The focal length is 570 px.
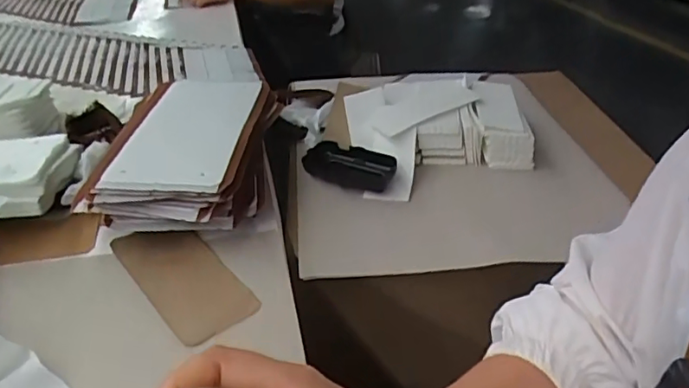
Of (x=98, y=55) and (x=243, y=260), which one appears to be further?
(x=98, y=55)

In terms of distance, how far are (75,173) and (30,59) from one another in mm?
472

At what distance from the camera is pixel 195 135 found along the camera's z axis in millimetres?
790

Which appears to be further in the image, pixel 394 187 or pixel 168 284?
pixel 394 187

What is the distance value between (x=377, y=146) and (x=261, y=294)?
258 mm

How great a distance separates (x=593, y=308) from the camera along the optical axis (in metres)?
0.38

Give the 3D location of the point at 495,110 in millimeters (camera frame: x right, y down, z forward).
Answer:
(202, -112, 762)

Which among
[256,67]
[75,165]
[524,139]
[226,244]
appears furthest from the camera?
[256,67]

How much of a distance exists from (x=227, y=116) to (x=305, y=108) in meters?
0.11

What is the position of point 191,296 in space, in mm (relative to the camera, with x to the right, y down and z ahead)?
(-128, 86, 477)

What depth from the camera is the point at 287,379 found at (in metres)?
0.27

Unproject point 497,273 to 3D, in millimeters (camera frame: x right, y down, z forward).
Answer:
(149, 77, 554)

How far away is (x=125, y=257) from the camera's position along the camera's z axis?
1.694ft

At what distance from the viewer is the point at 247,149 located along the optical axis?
0.60m

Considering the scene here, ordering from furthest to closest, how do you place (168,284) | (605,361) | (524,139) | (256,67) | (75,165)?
(256,67) → (524,139) → (75,165) → (168,284) → (605,361)

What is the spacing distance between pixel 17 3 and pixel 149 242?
1.03 m

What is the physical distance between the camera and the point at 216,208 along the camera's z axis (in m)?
0.52

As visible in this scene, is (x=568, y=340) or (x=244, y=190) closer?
(x=568, y=340)

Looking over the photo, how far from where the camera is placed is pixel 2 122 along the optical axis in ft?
2.20

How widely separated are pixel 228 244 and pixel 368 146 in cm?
21.5

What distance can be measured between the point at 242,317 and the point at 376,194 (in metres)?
0.24

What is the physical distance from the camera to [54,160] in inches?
22.68

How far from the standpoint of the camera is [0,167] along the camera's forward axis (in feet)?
1.81
